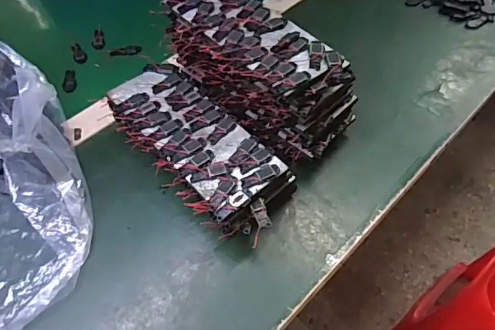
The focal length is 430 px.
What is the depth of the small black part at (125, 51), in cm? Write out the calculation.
Endpoints: (109, 51), (142, 50)
True span ≈ 4.3 cm
Span in the image = √((142 − 109)² + (51 − 50)²) = 33 px
Distance = focal length × true span ÷ span in the image = 430 × 4.3 ÷ 33 = 56.0 cm
